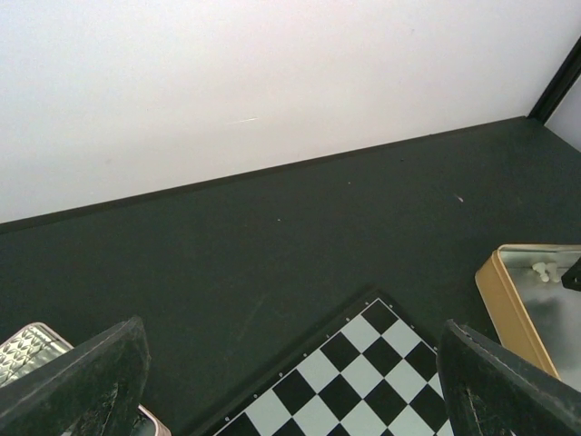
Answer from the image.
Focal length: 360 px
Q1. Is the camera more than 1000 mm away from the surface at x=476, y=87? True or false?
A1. False.

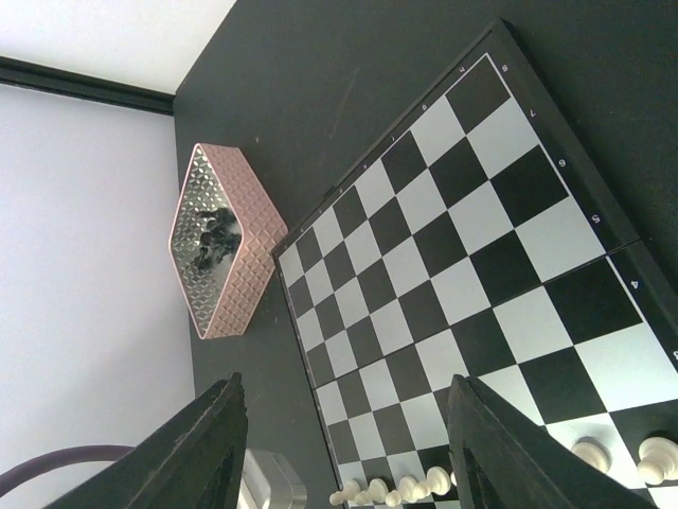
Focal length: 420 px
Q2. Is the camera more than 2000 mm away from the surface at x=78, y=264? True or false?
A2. False.

